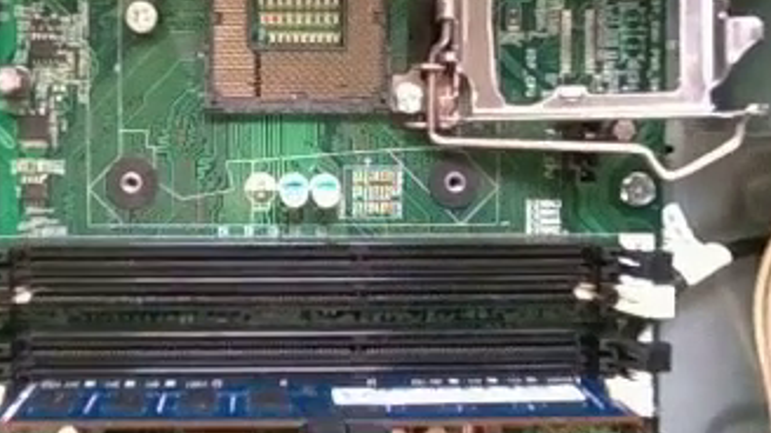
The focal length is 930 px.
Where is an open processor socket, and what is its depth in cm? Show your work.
Pixel: (292, 10)
Edge pixels: (212, 22), (384, 22)
Apparent size = 384 - 212 = 172 px
Actual size ≈ 3.9 cm
Depth = focal length * actual size / apparent size = 930 * 3.9 / 172 = 21.1 cm
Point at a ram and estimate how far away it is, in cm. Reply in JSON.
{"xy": [233, 401], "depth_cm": 20.2}
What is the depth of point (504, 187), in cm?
21.7
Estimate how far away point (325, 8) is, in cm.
21.3
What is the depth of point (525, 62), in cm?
21.6
